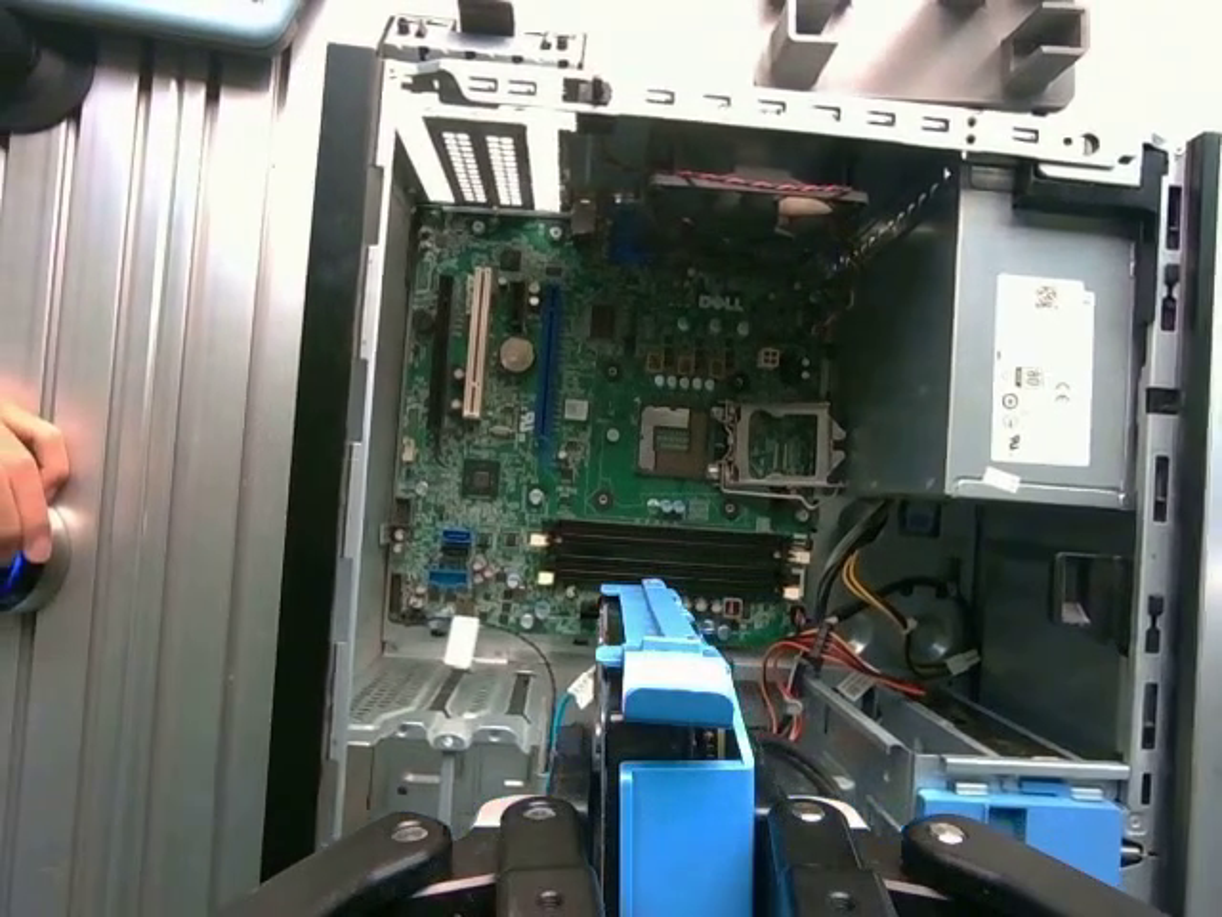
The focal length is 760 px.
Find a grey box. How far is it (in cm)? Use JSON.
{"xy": [972, 344], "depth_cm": 31.0}
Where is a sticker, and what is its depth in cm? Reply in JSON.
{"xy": [1045, 373], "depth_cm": 31.2}
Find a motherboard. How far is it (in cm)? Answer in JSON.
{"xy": [575, 423], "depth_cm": 44.1}
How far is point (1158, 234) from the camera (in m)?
0.305
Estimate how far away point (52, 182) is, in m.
0.448
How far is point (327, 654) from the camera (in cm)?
27.9
